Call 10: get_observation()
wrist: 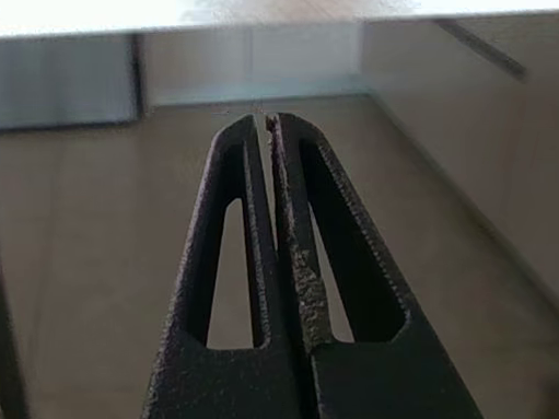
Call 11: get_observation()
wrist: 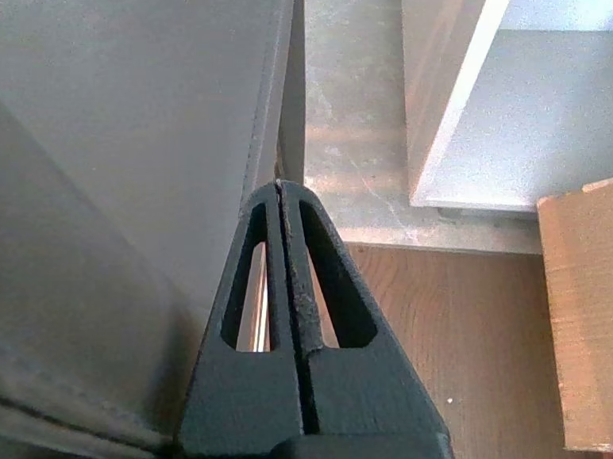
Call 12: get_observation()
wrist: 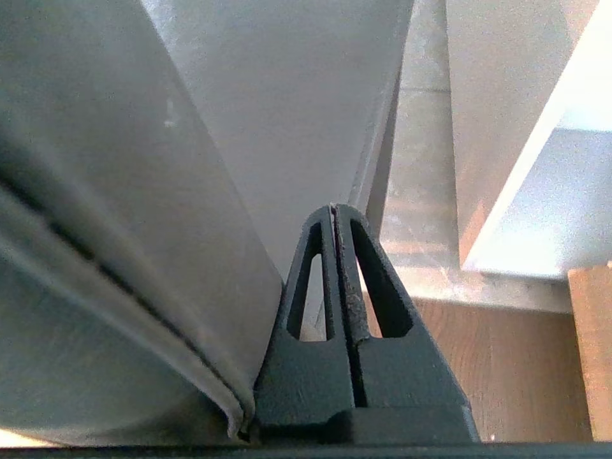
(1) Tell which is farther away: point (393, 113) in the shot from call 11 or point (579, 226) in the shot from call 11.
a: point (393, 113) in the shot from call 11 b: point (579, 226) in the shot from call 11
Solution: a
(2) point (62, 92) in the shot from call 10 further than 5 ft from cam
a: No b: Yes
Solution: b
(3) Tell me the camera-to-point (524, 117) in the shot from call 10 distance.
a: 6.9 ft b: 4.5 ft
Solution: b
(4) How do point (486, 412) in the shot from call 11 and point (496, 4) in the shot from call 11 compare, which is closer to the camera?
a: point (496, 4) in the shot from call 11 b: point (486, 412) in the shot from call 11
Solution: a
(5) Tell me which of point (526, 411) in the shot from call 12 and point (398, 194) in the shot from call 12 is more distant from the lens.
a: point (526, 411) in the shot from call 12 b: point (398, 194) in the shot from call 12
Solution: b
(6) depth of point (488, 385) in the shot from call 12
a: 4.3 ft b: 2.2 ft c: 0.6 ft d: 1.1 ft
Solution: b
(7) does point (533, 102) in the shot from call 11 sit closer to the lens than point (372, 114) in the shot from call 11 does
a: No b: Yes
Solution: b
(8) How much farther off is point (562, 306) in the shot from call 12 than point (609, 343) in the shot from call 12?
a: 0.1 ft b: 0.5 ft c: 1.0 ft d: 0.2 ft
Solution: b
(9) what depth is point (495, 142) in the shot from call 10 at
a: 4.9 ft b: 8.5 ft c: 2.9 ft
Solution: a
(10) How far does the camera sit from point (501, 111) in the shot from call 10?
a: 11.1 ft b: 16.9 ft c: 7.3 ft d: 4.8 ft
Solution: d
